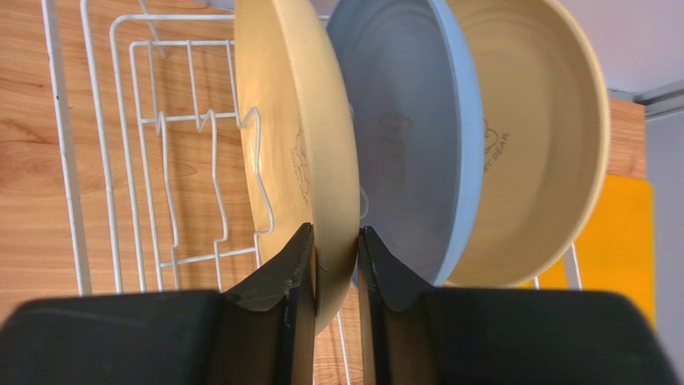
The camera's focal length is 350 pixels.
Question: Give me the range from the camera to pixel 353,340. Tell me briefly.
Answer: Pixel 353,340 lies at roughly 12.4 inches from the camera.

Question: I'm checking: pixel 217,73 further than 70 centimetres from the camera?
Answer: No

